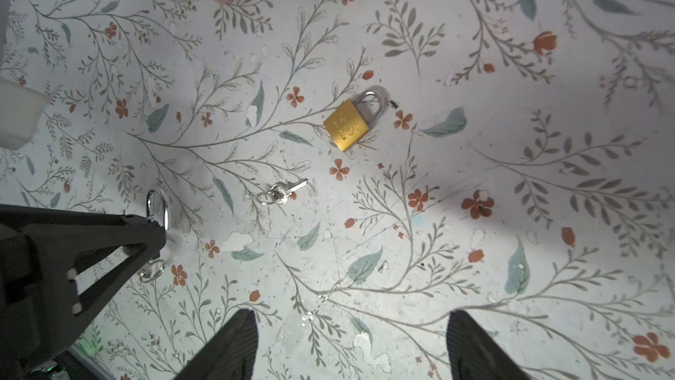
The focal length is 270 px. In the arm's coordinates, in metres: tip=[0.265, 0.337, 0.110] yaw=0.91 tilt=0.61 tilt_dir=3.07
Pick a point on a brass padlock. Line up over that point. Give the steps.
Brass padlock: at (347, 125)
Going straight down, the gripper lands at: (398, 258)
Gap right in the image ≈ -0.031 m
Gap up in the image ≈ 0.084 m
Image right, in the arm's axes = (cos(yaw), sin(yaw)) = (cos(0.91), sin(0.91)) = (0.614, 0.790)
Image up, in the arm's axes = (-sin(yaw), cos(yaw)) = (-0.790, 0.614)
Move = gap right × image right + gap up × image up = -0.031 × (0.614, 0.790) + 0.084 × (-0.790, 0.614) = (-0.085, 0.027) m
Target = tip + move = (0.265, 0.337) + (-0.085, 0.027) = (0.180, 0.364) m
Distance to move = √((-0.085)² + 0.027²) = 0.089 m
Lined up already (within 0.02 m)? 0.089 ≥ 0.02, so no
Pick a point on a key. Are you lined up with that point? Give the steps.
Key: at (283, 193)
Going straight down, the gripper lands at: (398, 258)
Gap right in the image ≈ -0.088 m
Gap up in the image ≈ 0.039 m
Image right, in the arm's axes = (cos(yaw), sin(yaw)) = (cos(0.91), sin(0.91)) = (0.614, 0.790)
Image up, in the arm's axes = (-sin(yaw), cos(yaw)) = (-0.790, 0.614)
Move = gap right × image right + gap up × image up = -0.088 × (0.614, 0.790) + 0.039 × (-0.790, 0.614) = (-0.085, -0.046) m
Target = tip + move = (0.265, 0.337) + (-0.085, -0.046) = (0.180, 0.291) m
Distance to move = √((-0.085)² + (-0.046)²) = 0.097 m
Lined up (within 0.02 m)? 0.097 ≥ 0.02, so no
